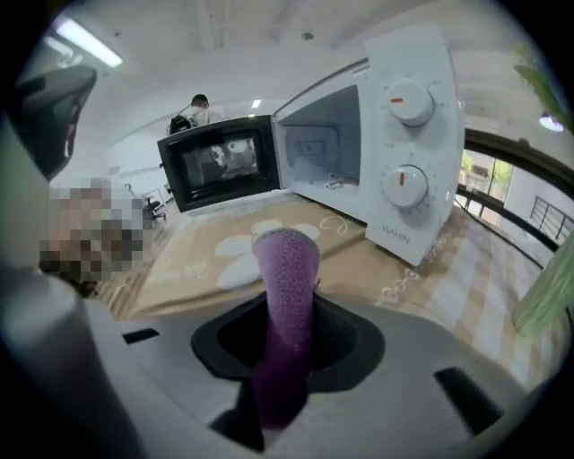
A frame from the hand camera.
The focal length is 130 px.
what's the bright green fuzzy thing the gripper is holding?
the fuzzy thing in the gripper is actually purple, not green.
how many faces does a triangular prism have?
five faces
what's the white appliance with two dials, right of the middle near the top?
it's a microwave with its door hanging open.
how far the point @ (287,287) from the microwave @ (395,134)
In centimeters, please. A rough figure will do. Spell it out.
sixteen centimetres
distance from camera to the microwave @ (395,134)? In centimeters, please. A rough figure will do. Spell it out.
nine centimetres
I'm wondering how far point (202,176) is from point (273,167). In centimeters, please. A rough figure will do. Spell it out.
twenty-two centimetres
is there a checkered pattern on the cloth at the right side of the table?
yes, the cloth on the right has a beige and white checkered pattern.
